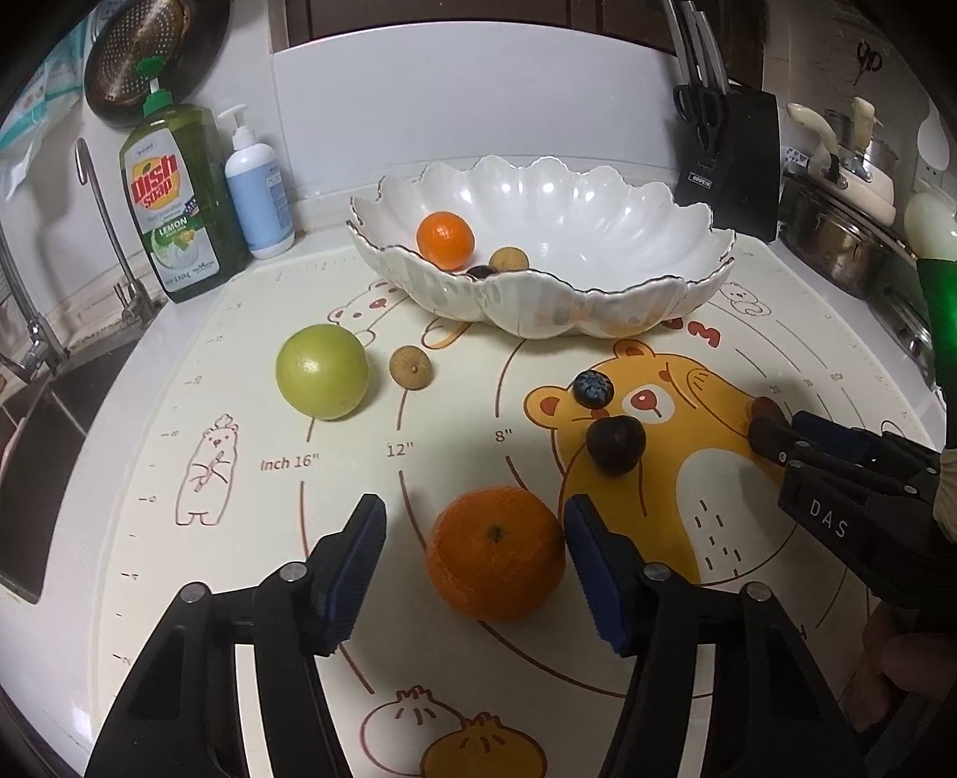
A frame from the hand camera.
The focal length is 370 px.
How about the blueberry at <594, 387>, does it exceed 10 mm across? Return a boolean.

True

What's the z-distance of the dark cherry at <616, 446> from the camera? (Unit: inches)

Around 5.7 in.

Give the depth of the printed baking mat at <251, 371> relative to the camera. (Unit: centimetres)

Around 21.7 cm.

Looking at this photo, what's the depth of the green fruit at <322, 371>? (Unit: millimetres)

Around 158 mm.

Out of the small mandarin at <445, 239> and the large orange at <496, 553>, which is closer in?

The large orange.

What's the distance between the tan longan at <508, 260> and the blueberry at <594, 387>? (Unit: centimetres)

Around 11.5 cm.

